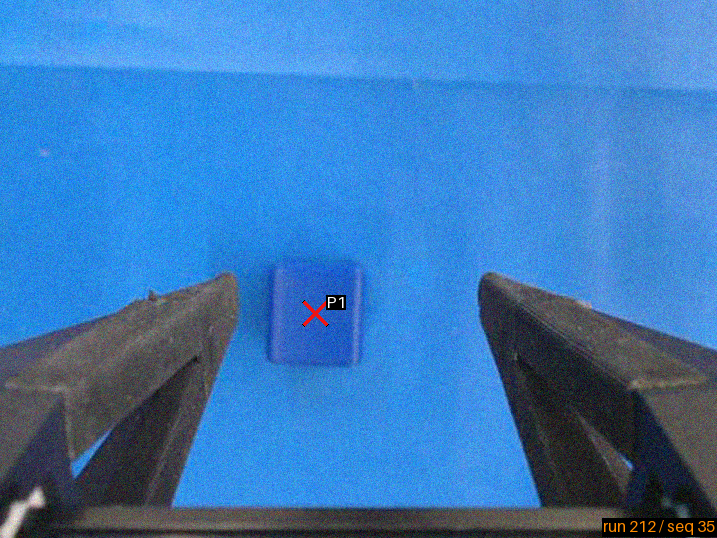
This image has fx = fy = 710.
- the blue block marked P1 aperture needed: 0.04 m
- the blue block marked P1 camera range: 0.29 m
